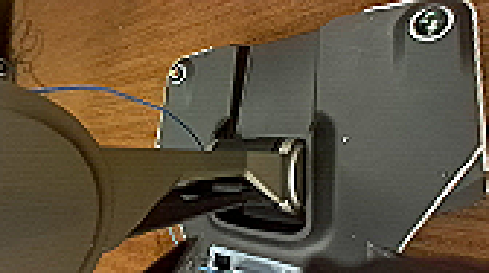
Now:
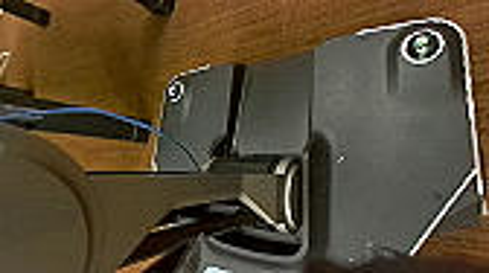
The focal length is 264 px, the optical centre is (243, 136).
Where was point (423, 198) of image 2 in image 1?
[427, 177]
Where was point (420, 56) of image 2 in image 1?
[429, 33]
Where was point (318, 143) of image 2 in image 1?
[323, 123]
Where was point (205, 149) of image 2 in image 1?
[208, 131]
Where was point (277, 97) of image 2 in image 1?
[281, 78]
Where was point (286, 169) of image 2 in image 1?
[290, 150]
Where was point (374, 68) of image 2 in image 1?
[380, 46]
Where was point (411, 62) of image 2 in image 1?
[419, 39]
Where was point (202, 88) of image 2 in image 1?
[205, 71]
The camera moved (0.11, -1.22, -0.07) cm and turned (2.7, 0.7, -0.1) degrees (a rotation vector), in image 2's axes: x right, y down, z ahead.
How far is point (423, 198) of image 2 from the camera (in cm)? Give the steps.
In image 1: (427, 177)
Lens distortion: small
Corrected for the turn = (427, 177) rotated by (-2.7, -0.7, 0.1) degrees = (424, 190)
Shift in y = 190 - 198 = -8 px, too small to triangulate
Estimated depth: about 38.2 cm
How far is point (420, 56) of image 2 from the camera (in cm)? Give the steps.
In image 1: (429, 33)
Lens distortion: small
Corrected for the turn = (429, 33) rotated by (-2.7, -0.7, 0.1) degrees = (421, 48)
Shift in y = 48 - 56 = -8 px, too small to triangulate
Estimated depth: about 41.5 cm
